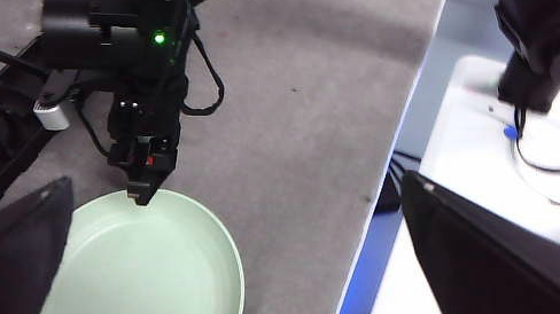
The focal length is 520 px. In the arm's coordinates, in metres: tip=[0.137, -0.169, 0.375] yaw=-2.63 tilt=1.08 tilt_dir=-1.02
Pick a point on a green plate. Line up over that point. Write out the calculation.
Green plate: at (150, 280)
Spot straight below the gripper: below the image
Gap right in the image ≈ -0.108 m
Gap up in the image ≈ 0.118 m
Image right, in the arm's axes = (cos(yaw), sin(yaw)) = (cos(-2.63), sin(-2.63)) = (-0.872, -0.490)
Image up, in the arm's axes = (-sin(yaw), cos(yaw)) = (0.490, -0.872)
Move = gap right × image right + gap up × image up = -0.108 × (-0.872, -0.490) + 0.118 × (0.490, -0.872) = (0.152, -0.050) m
Goal = tip + move = (0.137, -0.169) + (0.152, -0.050) = (0.289, -0.219) m
Distance to move = √(0.152² + (-0.050)²) = 0.160 m
Lined up before the move (within 0.02 m)? 0.160 ≥ 0.02, so no
